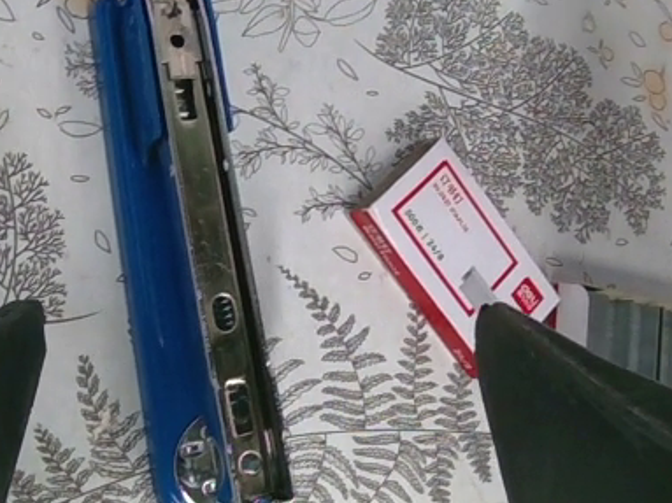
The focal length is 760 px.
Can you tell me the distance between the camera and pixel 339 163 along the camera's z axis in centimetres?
23.7

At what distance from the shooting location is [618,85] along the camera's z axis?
0.964 feet

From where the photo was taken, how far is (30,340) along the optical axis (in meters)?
0.140

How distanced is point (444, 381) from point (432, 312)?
0.024 metres

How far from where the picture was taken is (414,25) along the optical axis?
0.255 m

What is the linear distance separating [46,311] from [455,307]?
12.1 cm

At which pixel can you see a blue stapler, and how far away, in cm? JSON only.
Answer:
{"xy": [178, 162], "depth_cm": 18.5}

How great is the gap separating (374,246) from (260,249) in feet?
0.123

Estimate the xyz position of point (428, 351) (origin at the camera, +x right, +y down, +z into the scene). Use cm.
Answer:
(2.9, 3.2, 24.5)

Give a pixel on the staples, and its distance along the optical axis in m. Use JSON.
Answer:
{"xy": [641, 330], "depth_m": 0.277}

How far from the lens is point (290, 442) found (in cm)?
22.2

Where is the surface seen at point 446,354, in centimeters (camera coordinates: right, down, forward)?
(3.5, 3.3, 24.8)

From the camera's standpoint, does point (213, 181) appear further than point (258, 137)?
No

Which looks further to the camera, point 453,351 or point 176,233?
point 453,351

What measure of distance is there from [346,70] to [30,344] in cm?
14.1

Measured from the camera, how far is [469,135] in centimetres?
26.1

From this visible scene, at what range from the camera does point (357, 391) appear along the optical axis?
23.3cm

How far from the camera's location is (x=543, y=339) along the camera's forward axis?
0.407 feet

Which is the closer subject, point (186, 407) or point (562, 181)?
point (186, 407)
